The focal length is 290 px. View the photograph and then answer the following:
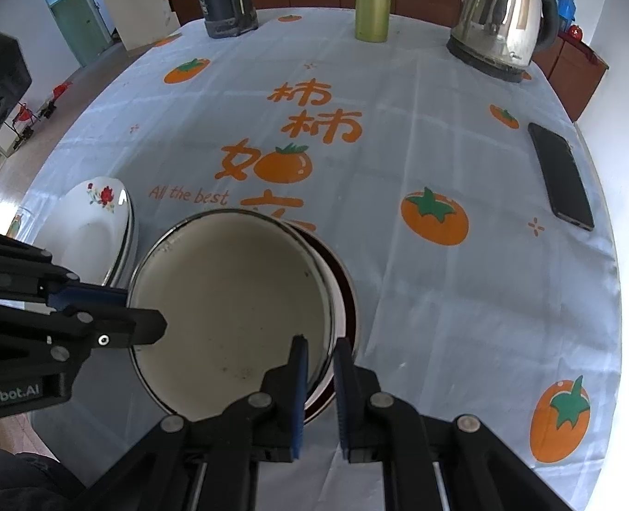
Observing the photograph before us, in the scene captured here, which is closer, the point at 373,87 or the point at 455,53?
the point at 373,87

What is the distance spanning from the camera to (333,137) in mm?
278

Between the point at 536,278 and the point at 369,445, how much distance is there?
0.236 meters

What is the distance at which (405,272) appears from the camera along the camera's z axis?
0.696 feet

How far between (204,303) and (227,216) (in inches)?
1.95

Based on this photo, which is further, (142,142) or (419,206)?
(142,142)

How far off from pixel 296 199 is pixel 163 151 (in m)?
0.195

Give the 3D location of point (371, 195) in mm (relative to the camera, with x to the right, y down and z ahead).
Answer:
(50, -53, 244)

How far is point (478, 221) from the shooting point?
0.228 metres

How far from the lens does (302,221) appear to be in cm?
23.7

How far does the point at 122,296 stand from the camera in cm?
12.3

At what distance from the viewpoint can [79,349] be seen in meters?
0.072

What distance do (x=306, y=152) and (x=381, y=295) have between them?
0.160 metres

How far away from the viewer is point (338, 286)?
0.122 meters

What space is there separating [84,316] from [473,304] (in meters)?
0.246

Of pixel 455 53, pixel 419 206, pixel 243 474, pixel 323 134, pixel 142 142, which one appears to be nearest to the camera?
pixel 243 474

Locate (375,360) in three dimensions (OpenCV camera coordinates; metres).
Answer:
(0.043, 0.073, 0.186)

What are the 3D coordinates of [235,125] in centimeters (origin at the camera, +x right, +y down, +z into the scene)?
(-9.3, -15.5, 30.2)

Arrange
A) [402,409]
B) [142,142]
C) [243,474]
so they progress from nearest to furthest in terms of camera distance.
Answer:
[243,474], [402,409], [142,142]

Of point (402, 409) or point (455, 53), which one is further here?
point (455, 53)

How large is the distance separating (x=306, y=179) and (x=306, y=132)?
6.7 cm

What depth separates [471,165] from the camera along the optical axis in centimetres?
25.6

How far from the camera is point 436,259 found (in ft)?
0.706
